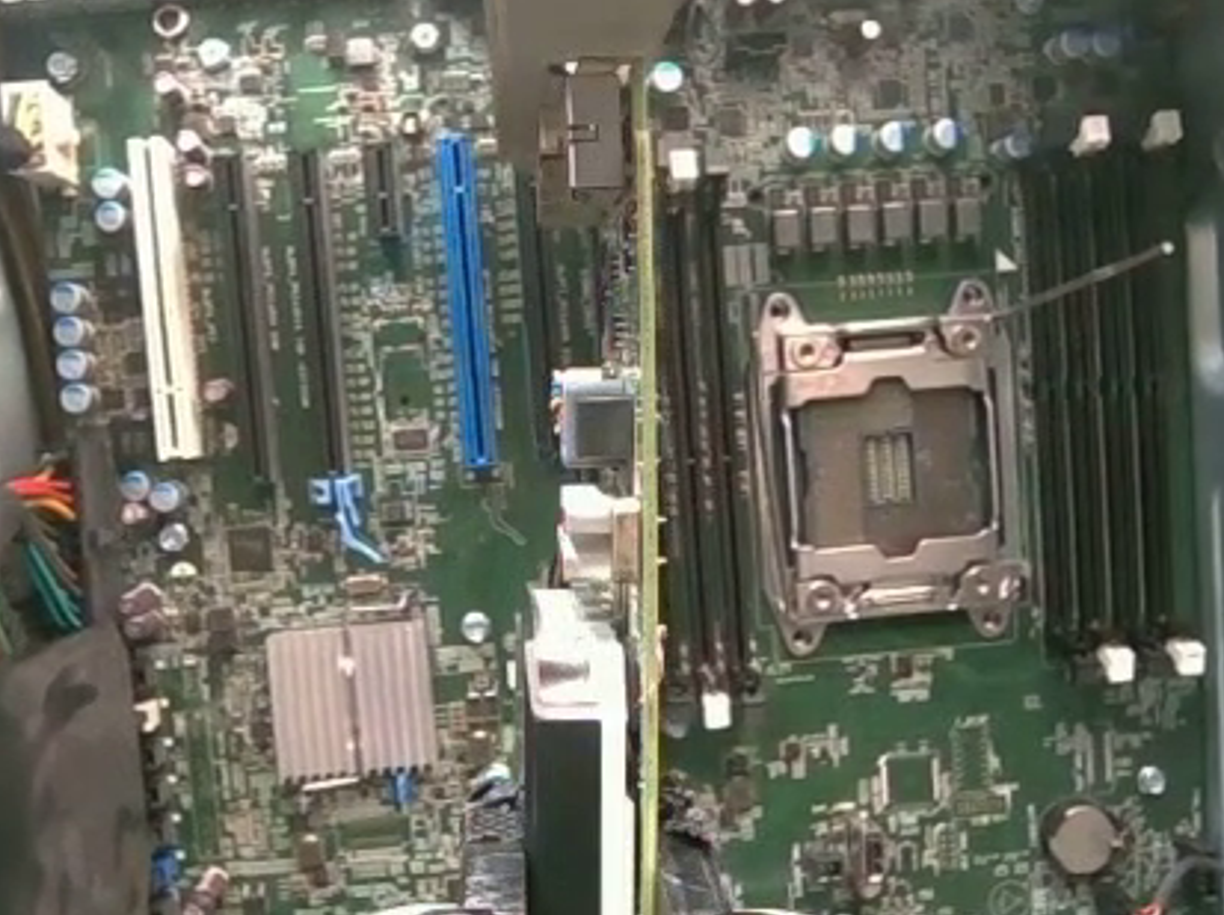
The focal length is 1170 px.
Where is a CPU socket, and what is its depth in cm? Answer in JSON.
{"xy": [881, 419], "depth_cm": 33.1}
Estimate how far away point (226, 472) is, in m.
0.328
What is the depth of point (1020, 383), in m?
0.335
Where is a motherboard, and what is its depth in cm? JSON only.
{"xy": [336, 350], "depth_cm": 32.6}
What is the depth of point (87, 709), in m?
0.275
